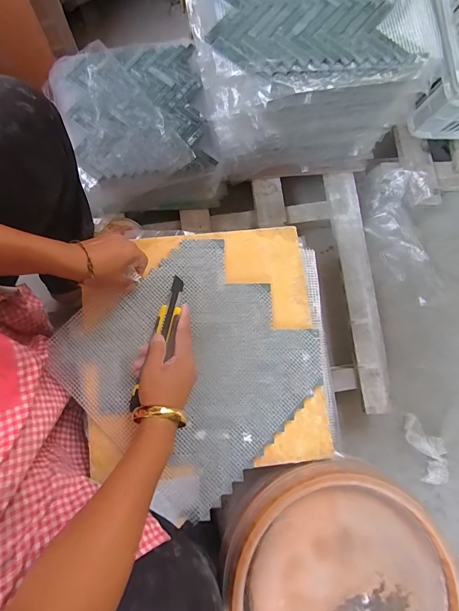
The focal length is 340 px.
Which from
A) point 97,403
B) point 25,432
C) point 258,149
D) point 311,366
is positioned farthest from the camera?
point 258,149

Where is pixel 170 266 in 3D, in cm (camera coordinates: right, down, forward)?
(-9.1, -6.1, 48.5)

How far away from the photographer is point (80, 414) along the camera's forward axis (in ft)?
1.699

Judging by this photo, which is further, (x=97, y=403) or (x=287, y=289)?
(x=287, y=289)

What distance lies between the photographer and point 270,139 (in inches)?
23.18

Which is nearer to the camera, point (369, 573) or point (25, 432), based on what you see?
point (25, 432)

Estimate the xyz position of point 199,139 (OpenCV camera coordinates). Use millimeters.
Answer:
(-65, -338, 649)

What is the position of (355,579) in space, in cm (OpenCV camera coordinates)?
(14.3, 31.9, 44.6)

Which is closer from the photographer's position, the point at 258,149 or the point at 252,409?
the point at 252,409

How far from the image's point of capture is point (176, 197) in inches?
28.01

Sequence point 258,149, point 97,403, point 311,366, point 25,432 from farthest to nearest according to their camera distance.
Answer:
point 258,149 > point 311,366 > point 97,403 > point 25,432

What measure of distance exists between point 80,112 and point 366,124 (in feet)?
1.790

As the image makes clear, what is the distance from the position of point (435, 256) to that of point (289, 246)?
0.540 m

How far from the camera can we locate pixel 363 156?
0.741 meters

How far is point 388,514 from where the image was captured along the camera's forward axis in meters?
0.470

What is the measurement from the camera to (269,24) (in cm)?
45.6

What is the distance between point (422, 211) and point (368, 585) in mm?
757

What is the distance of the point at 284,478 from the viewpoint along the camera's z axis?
47.2 cm

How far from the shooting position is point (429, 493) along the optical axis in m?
0.807

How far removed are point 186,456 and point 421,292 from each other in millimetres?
670

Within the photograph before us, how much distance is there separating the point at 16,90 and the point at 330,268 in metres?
0.717

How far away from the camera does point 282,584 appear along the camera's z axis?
1.449ft

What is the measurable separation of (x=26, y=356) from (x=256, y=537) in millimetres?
349
